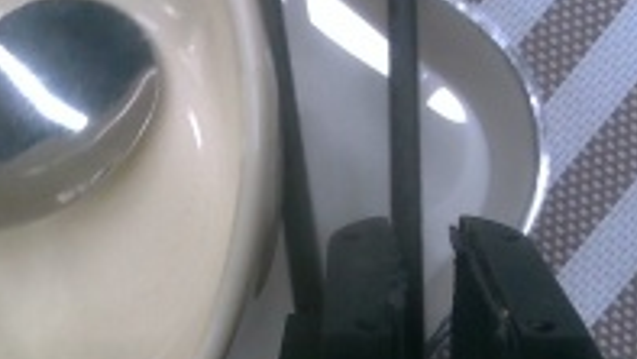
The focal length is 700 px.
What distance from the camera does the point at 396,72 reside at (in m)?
0.130

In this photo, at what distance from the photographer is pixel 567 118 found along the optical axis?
136 mm

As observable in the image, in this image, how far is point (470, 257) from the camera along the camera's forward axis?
9.1 centimetres

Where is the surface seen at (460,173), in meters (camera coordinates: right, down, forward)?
(0.027, -0.001, 0.133)

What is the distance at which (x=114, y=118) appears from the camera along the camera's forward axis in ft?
0.416

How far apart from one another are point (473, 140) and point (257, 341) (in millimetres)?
56

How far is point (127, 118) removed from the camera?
5.06 inches

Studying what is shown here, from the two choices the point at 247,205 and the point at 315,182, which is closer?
the point at 247,205

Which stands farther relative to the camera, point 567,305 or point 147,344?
point 147,344

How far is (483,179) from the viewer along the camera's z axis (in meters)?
0.133

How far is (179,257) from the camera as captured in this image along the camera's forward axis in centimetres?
13.3

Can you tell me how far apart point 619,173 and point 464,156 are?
0.099ft

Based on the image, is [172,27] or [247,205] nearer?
[247,205]

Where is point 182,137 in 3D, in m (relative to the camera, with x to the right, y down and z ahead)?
(-0.025, -0.008, 0.134)

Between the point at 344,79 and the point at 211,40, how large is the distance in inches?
1.16

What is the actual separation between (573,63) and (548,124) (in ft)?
0.043

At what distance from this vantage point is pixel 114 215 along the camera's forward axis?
0.445 feet

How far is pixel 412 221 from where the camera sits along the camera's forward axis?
0.409 ft

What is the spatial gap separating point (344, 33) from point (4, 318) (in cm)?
8.7

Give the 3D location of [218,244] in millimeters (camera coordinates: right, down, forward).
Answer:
(-18, 12, 131)
